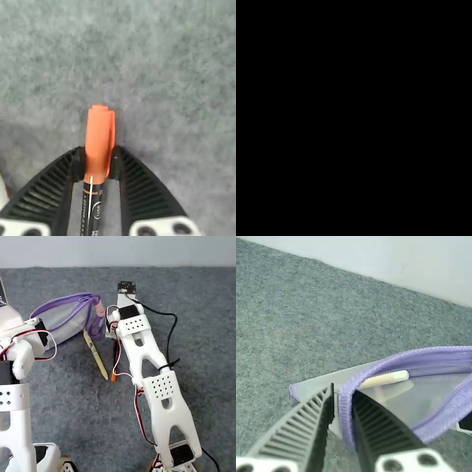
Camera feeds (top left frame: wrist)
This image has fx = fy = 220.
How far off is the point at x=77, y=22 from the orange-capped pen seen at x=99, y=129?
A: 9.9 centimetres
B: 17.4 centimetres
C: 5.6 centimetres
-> C
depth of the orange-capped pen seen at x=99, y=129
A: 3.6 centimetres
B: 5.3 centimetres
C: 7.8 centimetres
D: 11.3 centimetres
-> D
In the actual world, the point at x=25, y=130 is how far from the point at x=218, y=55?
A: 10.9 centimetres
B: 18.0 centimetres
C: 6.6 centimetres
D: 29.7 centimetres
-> A
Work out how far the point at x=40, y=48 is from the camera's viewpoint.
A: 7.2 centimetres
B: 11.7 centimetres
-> B
